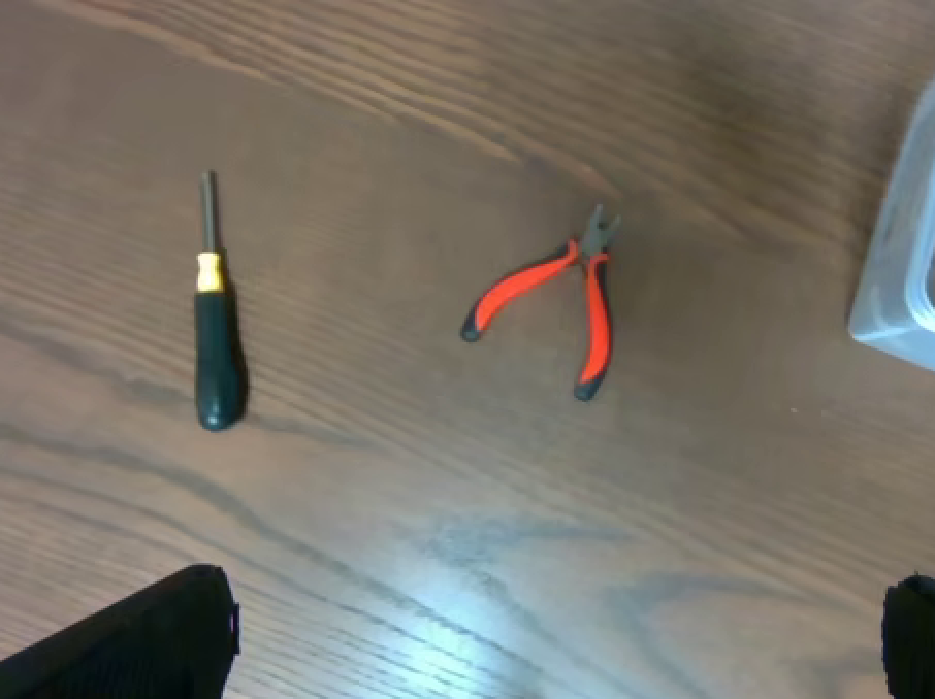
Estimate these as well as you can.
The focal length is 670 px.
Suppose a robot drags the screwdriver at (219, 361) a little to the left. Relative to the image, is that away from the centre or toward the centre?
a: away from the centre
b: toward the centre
a: away from the centre

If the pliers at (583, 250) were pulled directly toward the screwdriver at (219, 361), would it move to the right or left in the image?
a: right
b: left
b: left

